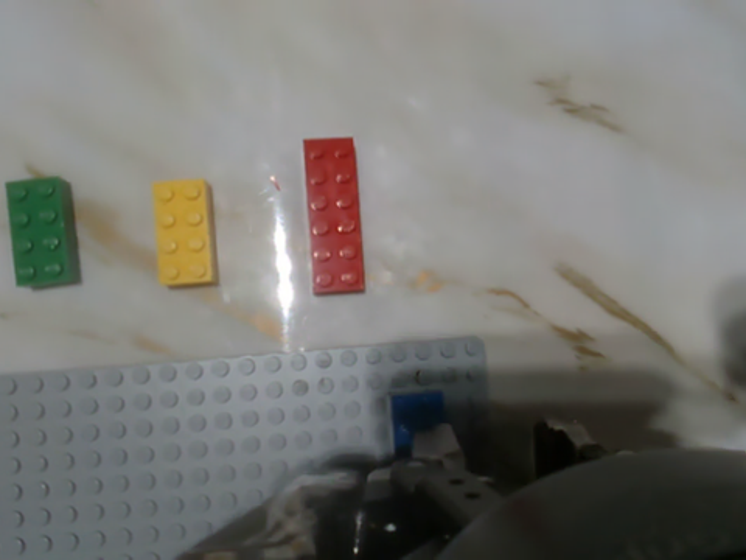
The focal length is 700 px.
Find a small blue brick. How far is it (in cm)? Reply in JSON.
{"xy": [415, 413], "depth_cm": 20.5}
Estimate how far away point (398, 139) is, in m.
0.231
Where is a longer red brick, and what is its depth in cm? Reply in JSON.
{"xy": [333, 217], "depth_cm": 22.2}
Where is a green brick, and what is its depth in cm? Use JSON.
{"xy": [41, 234], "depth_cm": 21.5}
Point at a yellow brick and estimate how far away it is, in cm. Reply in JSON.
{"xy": [184, 234], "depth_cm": 21.7}
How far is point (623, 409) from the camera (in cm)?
22.8
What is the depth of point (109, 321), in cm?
22.3
